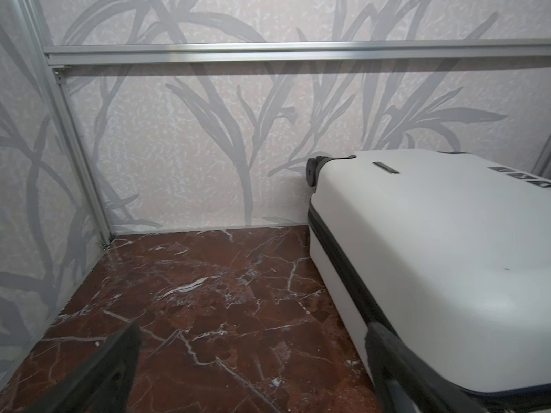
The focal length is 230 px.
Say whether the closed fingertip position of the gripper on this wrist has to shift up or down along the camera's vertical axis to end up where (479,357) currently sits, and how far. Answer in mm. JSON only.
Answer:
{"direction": "down", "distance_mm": 56}

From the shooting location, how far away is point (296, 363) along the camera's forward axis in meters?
0.34

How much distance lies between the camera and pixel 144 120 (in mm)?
512

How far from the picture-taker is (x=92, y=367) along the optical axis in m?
0.07

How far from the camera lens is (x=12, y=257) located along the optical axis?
0.36 meters

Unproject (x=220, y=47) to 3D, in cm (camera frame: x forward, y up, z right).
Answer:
(45.5, 29.8, -11.1)

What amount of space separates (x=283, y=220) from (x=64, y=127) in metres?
0.57

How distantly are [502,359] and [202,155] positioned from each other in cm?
56.5

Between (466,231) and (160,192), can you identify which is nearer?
(466,231)

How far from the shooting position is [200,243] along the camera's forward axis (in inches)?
22.21

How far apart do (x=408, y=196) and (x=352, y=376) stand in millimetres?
238

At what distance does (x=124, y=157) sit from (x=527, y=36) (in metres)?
0.95

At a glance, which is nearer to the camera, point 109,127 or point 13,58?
point 13,58

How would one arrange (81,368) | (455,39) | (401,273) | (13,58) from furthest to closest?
(455,39) → (13,58) → (401,273) → (81,368)

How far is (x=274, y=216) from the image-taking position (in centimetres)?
67.5

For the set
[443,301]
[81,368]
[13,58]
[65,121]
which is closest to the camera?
[81,368]

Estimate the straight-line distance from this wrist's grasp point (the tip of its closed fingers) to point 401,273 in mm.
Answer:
197

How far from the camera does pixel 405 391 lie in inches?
2.97

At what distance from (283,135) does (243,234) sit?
257mm

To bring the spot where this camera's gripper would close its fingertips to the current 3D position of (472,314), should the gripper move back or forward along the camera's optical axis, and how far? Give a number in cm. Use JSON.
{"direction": "forward", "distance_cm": 9.4}

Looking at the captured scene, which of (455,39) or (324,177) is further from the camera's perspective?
(455,39)

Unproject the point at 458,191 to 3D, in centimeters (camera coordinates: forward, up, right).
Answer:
(32.4, 1.9, 23.3)

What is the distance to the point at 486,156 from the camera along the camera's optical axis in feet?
2.27

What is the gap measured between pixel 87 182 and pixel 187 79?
339 mm

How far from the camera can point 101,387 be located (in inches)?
2.67

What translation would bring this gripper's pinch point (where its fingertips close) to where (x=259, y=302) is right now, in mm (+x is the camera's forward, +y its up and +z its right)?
(331, -114, -21)

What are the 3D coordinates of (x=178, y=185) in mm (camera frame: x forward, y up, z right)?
(592, 52, -258)
